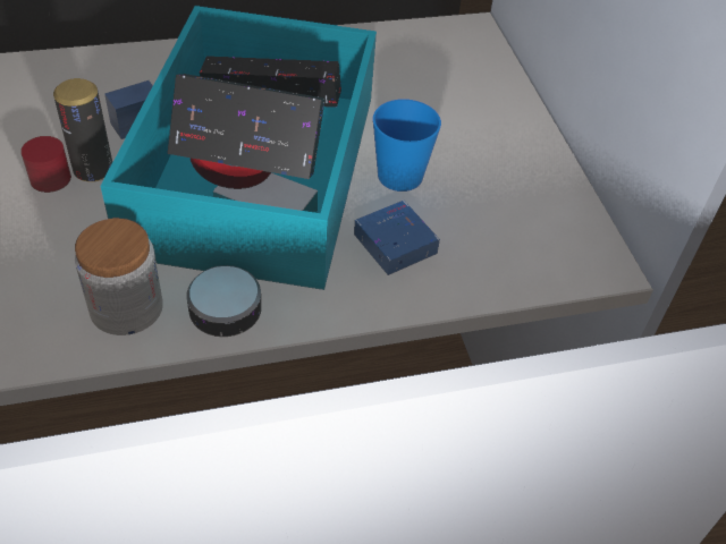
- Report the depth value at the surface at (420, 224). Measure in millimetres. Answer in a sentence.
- The estimated depth of the surface at (420, 224) from the camera is 1103 millimetres.
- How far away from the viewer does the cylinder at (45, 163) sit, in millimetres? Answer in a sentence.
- The distance between the lens and the cylinder at (45, 163) is 1108 millimetres.
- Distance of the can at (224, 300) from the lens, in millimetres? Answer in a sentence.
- The can at (224, 300) sits 995 millimetres from the camera.
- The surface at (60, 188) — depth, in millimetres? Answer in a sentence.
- Looking through the camera, the surface at (60, 188) is about 1147 millimetres away.
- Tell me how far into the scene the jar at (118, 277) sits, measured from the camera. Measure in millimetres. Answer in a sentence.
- The jar at (118, 277) lies at roughly 925 millimetres from the camera.
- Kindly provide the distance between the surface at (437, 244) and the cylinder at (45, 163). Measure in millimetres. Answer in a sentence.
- The cylinder at (45, 163) lies at a distance from the surface at (437, 244) of about 505 millimetres.
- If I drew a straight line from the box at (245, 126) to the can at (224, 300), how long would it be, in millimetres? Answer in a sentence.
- The box at (245, 126) and the can at (224, 300) sit about 209 millimetres from each other.
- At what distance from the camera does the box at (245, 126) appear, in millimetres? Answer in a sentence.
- The z-distance from the camera to the box at (245, 126) is 1032 millimetres.
